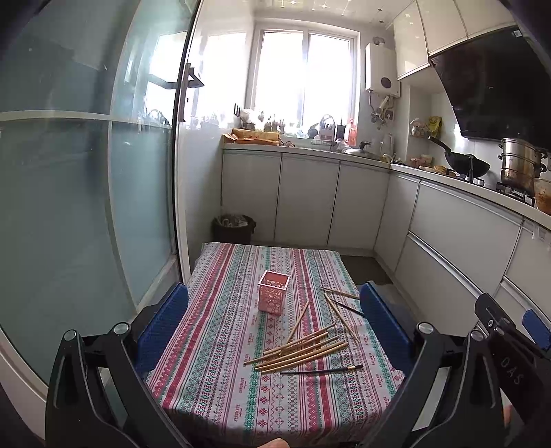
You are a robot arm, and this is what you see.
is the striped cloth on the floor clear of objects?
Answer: No, there are several thin sticks and a holder on it.
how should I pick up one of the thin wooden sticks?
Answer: Pinch it gently across the middle.
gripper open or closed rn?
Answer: Open
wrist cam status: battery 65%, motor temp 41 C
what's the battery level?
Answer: The battery is at 65%.
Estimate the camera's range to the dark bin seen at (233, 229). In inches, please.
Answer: The distance between the lens and the dark bin seen at (233, 229) is 49.6 inches.
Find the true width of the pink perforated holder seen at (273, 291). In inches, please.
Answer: For the pink perforated holder seen at (273, 291), the width is 3.0 inches.
